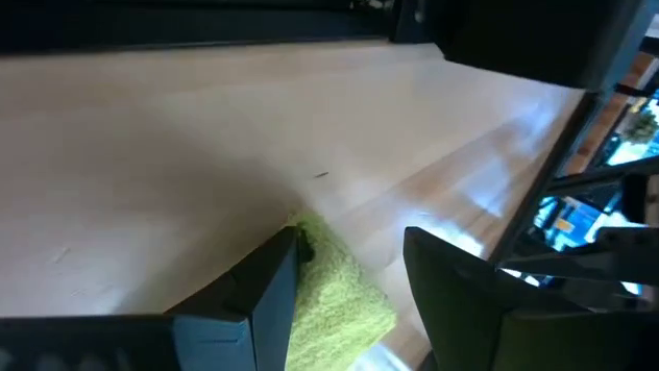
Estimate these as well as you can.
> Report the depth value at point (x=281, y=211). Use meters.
0.11 m or so.
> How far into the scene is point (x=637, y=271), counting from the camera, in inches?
7 in.
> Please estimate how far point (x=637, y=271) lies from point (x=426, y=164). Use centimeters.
They're about 12 cm apart.
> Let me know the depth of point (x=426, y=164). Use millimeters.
Approximately 181 mm.
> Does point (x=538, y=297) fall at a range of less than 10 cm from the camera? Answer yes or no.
yes
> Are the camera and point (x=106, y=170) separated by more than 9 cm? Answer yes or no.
no
